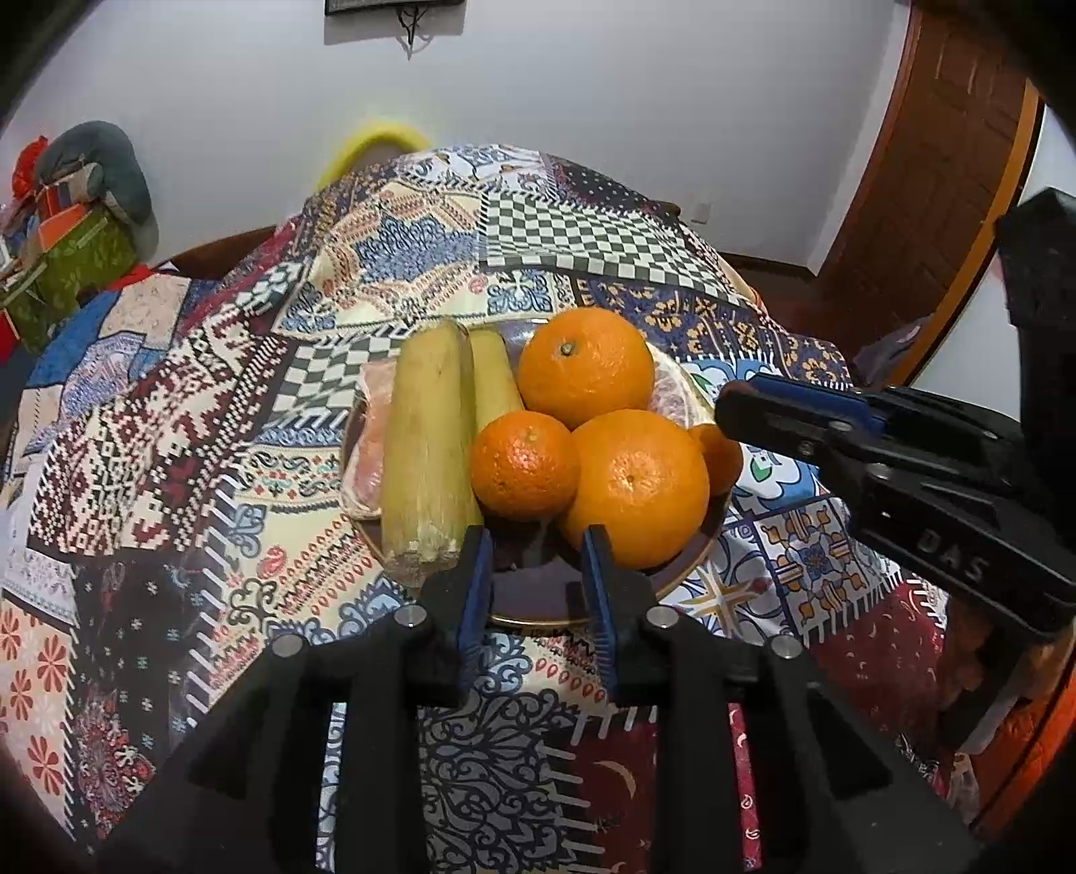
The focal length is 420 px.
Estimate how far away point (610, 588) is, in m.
0.090
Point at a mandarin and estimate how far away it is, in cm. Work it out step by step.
Position in the image: (525, 468)
Edge pixels: (525, 410), (525, 522)
Size in pixels = 522 − 410 = 112 px
True size ≈ 3.7 cm
Depth = focal length × true size ÷ size in pixels = 420 × 3.7 ÷ 112 = 13.9 cm
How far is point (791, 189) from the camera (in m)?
1.413
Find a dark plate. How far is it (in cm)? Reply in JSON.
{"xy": [539, 617], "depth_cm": 13.7}
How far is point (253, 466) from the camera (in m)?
0.170
